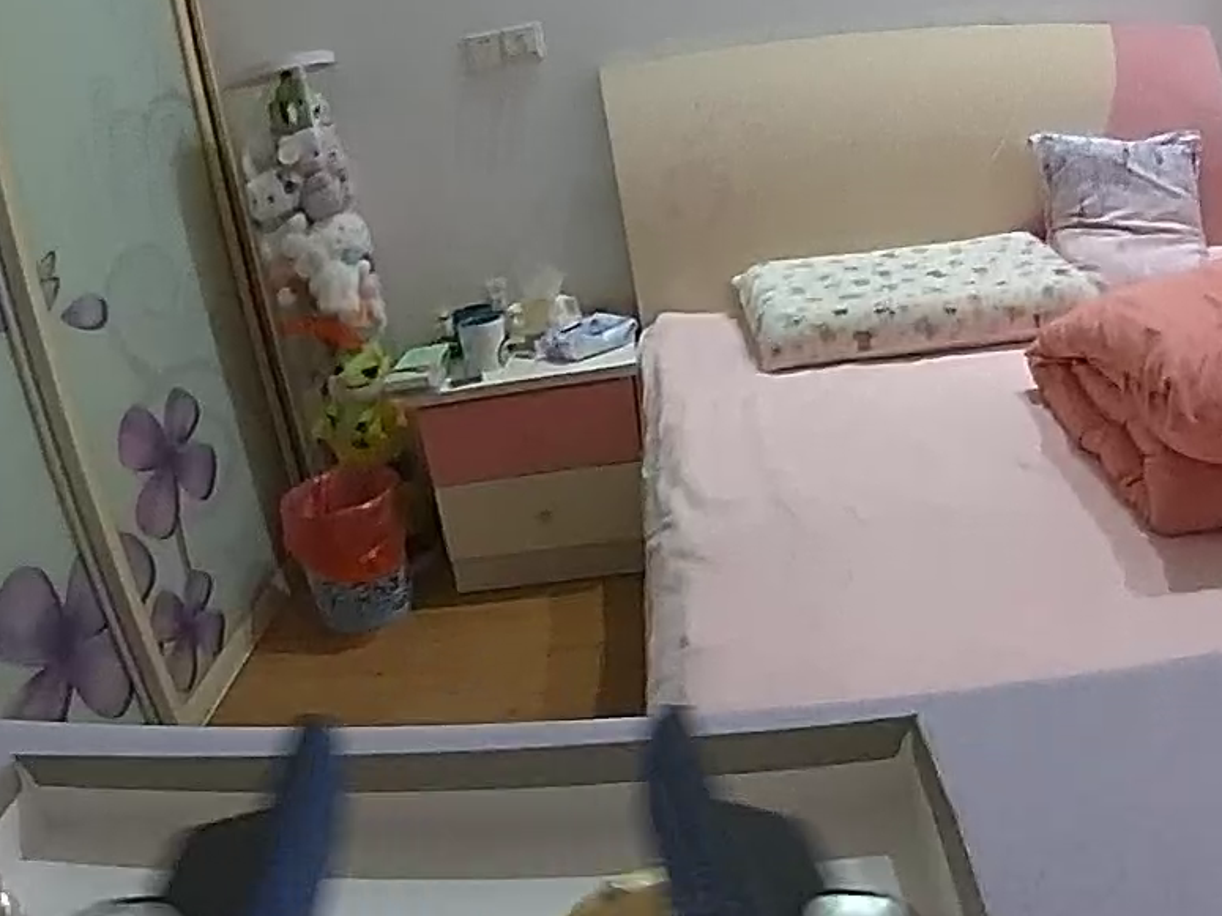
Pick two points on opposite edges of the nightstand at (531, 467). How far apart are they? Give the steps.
Actual size ~ 46.8 cm
Opposite edges: (518, 356), (546, 582)
Apparent size = sqrt((546 - 518)**2 + (582 - 356)**2) = 228 px
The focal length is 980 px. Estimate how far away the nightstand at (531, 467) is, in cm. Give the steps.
Distance from the camera = focal length * actual size / apparent size = 980 * 46.8 / 228 = 201.2 cm
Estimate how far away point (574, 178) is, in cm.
206.2
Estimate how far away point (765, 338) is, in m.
1.659
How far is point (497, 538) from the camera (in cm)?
201.5
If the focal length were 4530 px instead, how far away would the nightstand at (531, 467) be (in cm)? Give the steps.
Distance from the camera = focal length * actual size / apparent size = 4530 * 46.8 / 228 = 929.8 cm
